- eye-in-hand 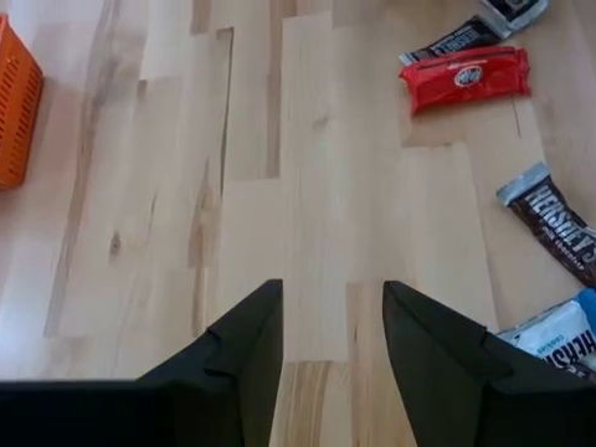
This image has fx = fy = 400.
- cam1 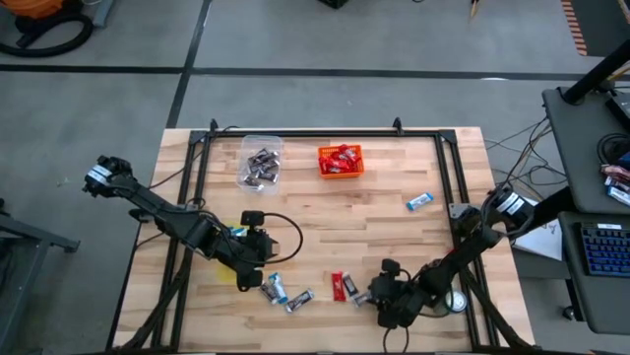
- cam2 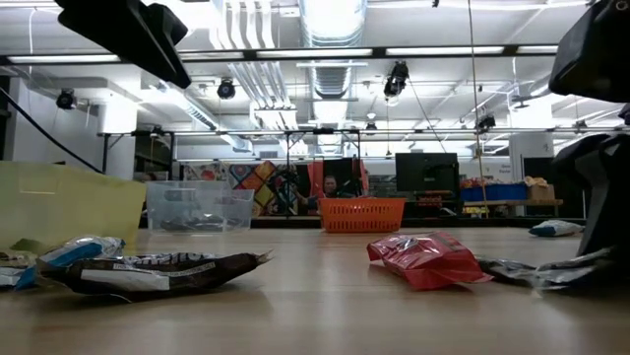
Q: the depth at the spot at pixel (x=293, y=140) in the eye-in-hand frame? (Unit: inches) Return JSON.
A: {"value_in": 12.0}
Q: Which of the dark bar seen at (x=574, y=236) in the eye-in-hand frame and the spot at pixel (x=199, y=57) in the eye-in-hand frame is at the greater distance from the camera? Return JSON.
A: {"value": "spot at pixel (x=199, y=57) in the eye-in-hand frame"}
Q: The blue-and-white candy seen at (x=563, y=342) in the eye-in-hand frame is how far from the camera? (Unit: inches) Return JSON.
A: {"value_in": 8.1}
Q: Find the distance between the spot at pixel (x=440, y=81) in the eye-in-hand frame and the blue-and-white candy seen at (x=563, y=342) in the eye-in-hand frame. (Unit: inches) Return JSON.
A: {"value_in": 7.0}
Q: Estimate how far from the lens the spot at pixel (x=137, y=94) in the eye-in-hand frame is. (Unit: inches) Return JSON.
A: {"value_in": 14.0}
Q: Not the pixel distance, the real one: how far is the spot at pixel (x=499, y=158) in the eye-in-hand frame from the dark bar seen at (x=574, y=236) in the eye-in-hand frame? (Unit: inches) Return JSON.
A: {"value_in": 2.7}
